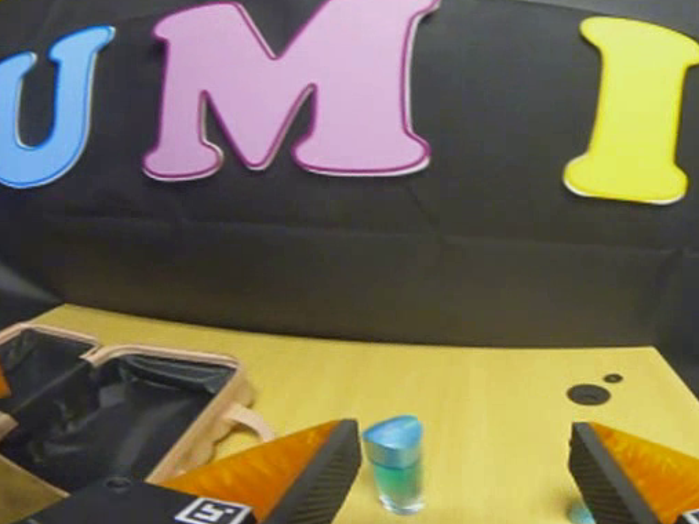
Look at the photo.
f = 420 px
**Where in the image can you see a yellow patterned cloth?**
Not in the image

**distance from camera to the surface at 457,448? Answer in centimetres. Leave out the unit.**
35.9

